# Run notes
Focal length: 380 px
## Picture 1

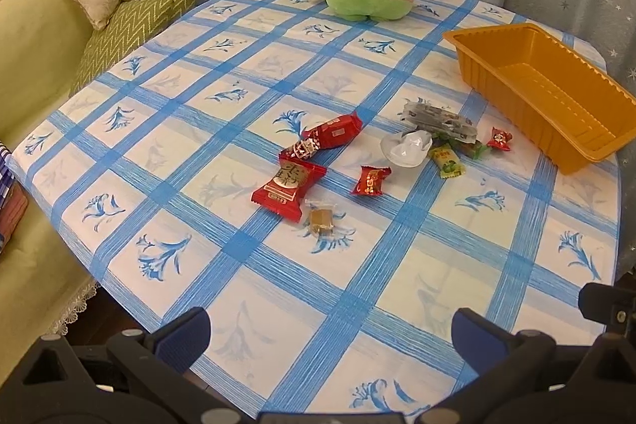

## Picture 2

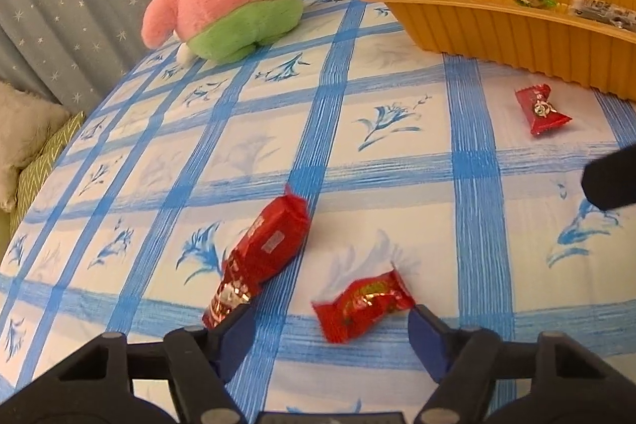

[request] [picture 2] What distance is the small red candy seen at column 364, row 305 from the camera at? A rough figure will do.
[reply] approx. 166 mm
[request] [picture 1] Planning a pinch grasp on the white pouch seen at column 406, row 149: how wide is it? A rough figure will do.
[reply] approx. 50 mm
